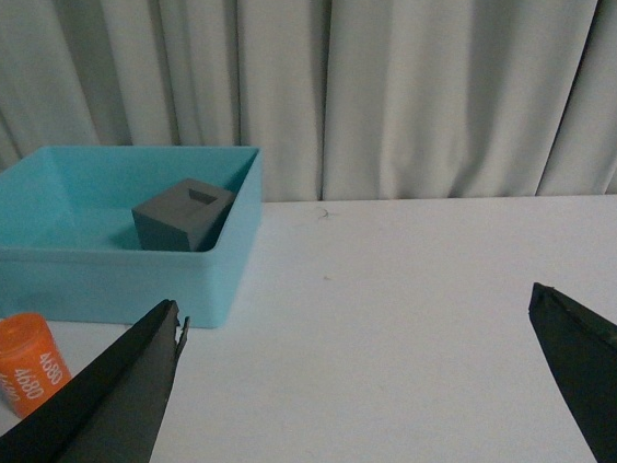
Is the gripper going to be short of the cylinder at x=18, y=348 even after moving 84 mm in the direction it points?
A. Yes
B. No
A
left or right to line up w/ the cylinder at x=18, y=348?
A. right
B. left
B
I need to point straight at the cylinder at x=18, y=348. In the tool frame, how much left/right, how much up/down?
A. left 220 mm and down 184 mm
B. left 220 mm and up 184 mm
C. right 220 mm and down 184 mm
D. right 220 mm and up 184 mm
A
